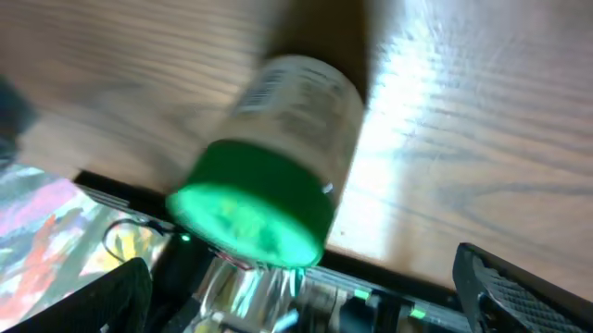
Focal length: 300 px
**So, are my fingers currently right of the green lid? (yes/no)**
yes

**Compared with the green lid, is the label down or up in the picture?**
up

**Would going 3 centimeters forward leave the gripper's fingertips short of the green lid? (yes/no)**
no

